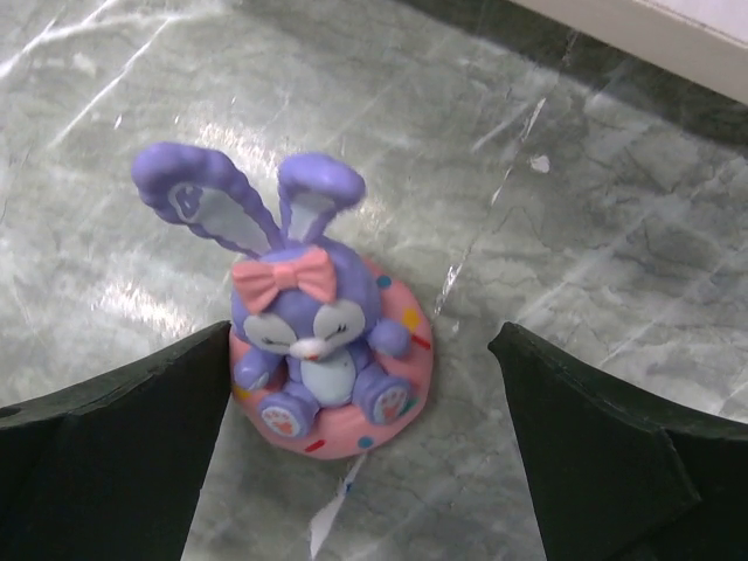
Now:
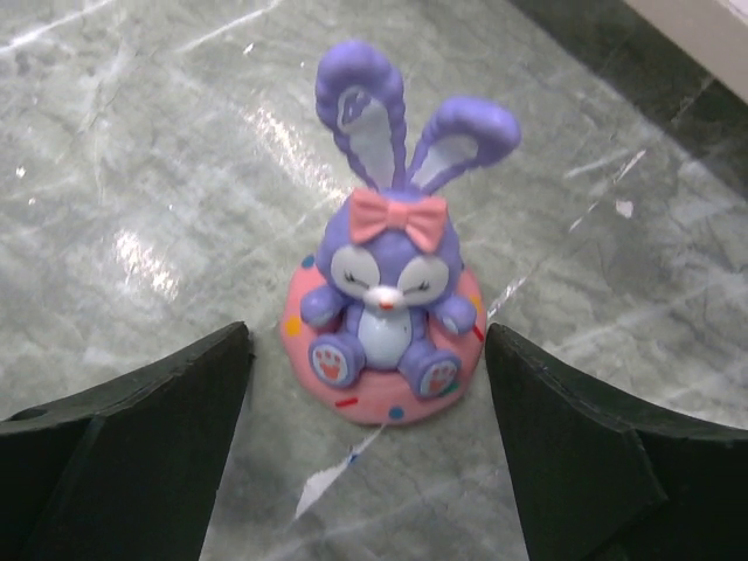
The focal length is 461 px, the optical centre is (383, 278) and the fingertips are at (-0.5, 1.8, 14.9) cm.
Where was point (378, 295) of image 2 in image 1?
[300, 349]
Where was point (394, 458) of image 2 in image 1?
[387, 476]
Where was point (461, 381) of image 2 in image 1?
[419, 394]
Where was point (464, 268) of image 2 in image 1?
[391, 283]
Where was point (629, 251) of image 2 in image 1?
[557, 206]
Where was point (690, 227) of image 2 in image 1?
[611, 162]
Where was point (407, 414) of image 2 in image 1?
[376, 439]
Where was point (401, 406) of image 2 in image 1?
[367, 434]
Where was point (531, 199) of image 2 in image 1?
[444, 184]
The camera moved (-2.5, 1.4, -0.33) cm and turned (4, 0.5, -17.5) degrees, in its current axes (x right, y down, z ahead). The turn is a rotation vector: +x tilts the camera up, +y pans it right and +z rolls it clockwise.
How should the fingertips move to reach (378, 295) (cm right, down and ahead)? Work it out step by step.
Match in image 1: (300, 349)
Lens distortion: small
With the camera's turn undone = (300, 349) rotated by (-4, -0.5, 17.5) degrees = (272, 353)
Disparity in x = 272 − 378 = -106 px
Pixels from centre = 272 − 383 = -111 px
Depth = (focal length × move right − pixels from centre × move ahead) / disparity = (461 × (-2.5) − (-111) × (-0.33)) / (-106) = (-1152.5 − 36.63) / (-106) = -1189.13 / (-106) = 11.2 cm
Right of the camera = (x − centre x) × depth / focal length = (378 − 383) × 11.2 / 461 = -0.1 cm
Down from the camera = (y − centre y) × depth / focal length = (295 − 278) × 11.2 / 461 = 0.4 cm
Offset = (right, down, depth) − fingertips = (-0.1, 0.4, 11.2) − (-0.5, 1.8, 14.9) = (0.4, -1.4, -3.7) cm
Would the fingertips close on that exact spot? no
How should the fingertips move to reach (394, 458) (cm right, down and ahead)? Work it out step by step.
Match in image 1: (387, 476)
Lens distortion: small
With the camera's turn undone = (387, 476) rotated by (-4, -0.5, 17.5) degrees = (316, 506)
Disparity in x = 316 − 394 = -78 px
Pixels from centre = 316 − 383 = -67 px
Depth = (focal length × move right − pixels from centre × move ahead) / disparity = (461 × (-2.5) − (-67) × (-0.33)) / (-78) = (-1152.5 − 22.11) / (-78) = -1174.61 / (-78) = 15.1 cm
Right of the camera = (x − centre x) × depth / focal length = (394 − 383) × 15.1 / 461 = 0.4 cm
Down from the camera = (y − centre y) × depth / focal length = (458 − 278) × 15.1 / 461 = 5.9 cm
Offset = (right, down, depth) − fingertips = (0.4, 5.9, 15.1) − (-0.5, 1.8, 14.9) = (0.9, 4.1, 0.2) cm
Would the fingertips close on that exact spot? no
